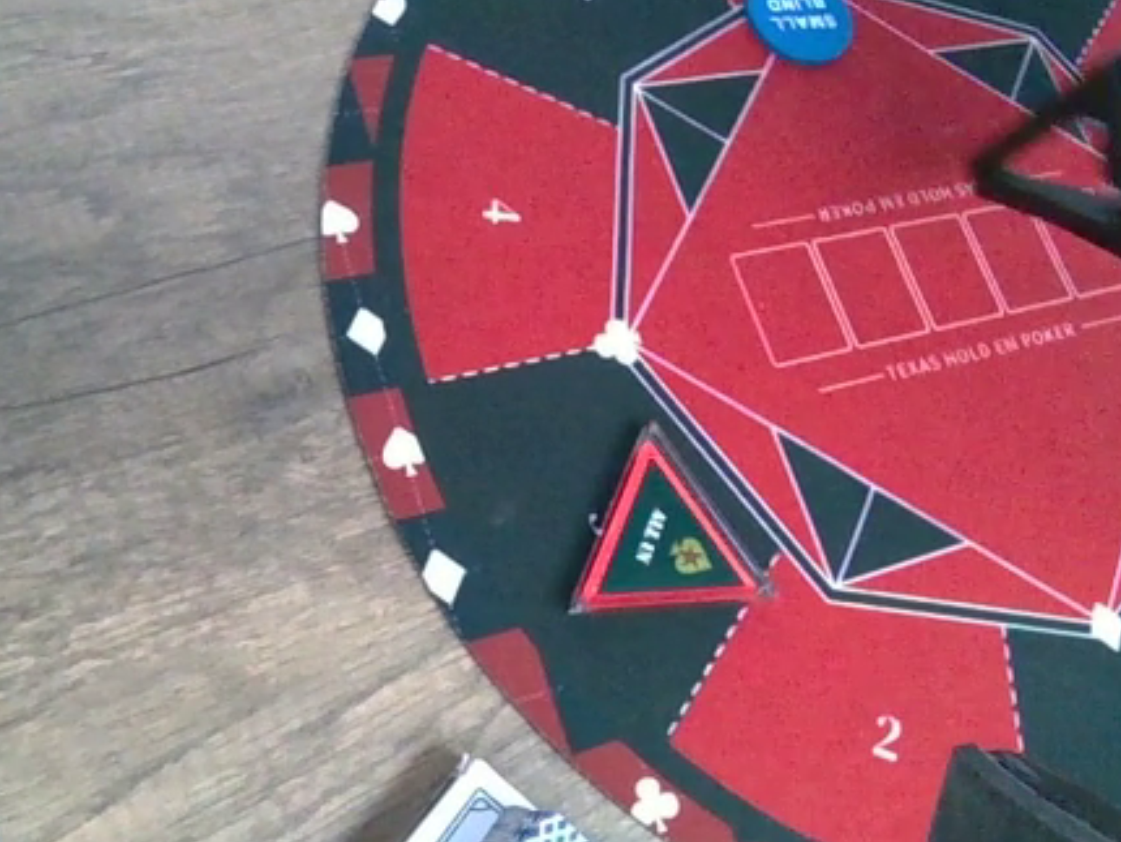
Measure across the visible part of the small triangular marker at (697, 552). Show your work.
True span ≈ 5.7 cm
Opposite edges: (608, 517), (763, 578)
Span in the image = √((763 − 608)² + (578 − 517)²) = 167 px
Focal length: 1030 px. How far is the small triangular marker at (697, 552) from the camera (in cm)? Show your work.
Depth = focal length × true span ÷ span in the image = 1030 × 5.7 ÷ 167 = 35.2 cm
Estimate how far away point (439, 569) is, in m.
0.318
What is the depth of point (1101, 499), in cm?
38.4
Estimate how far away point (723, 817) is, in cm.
31.4
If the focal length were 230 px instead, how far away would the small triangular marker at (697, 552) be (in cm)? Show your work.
Depth = focal length × true span ÷ span in the image = 230 × 5.7 ÷ 167 = 7.9 cm
